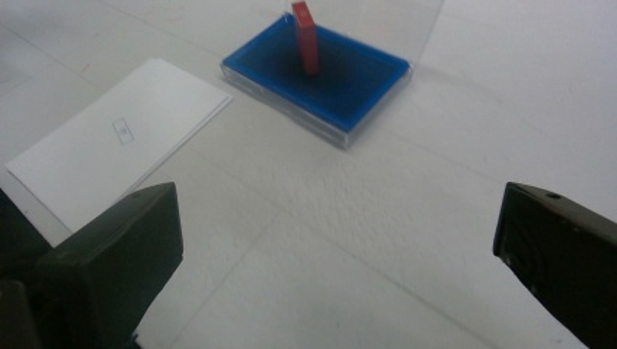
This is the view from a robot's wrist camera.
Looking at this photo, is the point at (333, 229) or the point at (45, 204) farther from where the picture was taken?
the point at (45, 204)
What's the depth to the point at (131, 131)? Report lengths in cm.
25.7 centimetres
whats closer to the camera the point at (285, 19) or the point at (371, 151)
the point at (371, 151)
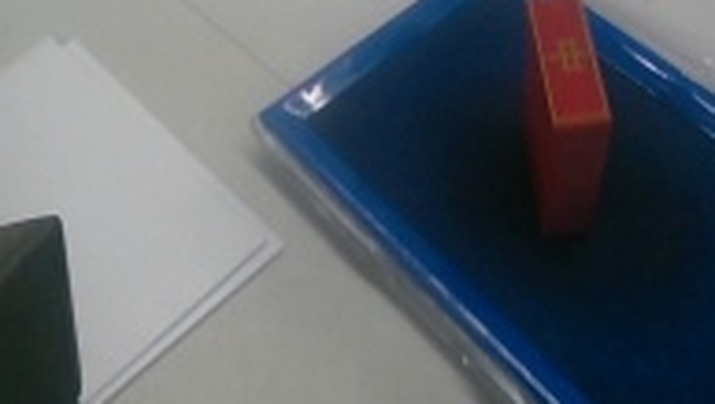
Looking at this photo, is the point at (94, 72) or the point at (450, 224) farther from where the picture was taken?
the point at (94, 72)
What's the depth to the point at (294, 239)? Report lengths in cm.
20.4 centimetres
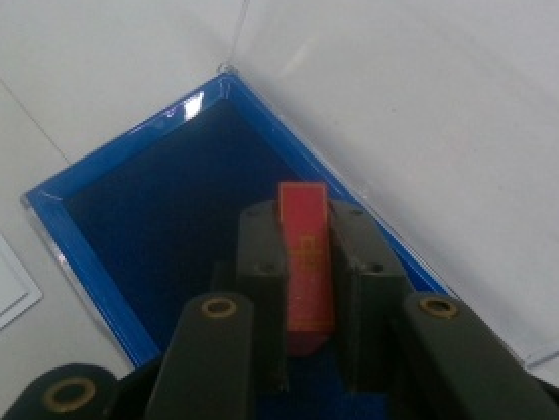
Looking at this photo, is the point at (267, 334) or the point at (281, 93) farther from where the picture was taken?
the point at (281, 93)
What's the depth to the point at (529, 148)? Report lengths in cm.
17.0 centimetres
